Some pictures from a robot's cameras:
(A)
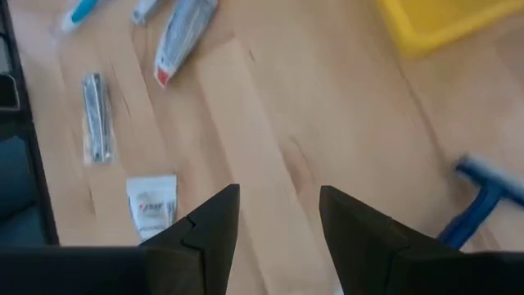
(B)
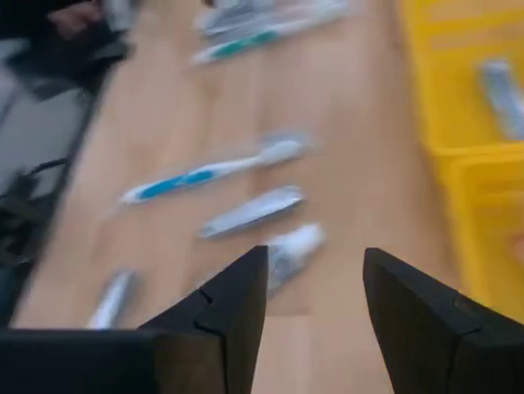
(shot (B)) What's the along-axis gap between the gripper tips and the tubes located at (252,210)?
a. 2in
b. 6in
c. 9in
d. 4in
b.
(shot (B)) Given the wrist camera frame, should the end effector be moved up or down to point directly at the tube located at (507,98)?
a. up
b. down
a.
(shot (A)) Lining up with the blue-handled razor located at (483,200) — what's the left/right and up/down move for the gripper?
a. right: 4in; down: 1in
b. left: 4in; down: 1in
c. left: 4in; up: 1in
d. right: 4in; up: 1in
a.
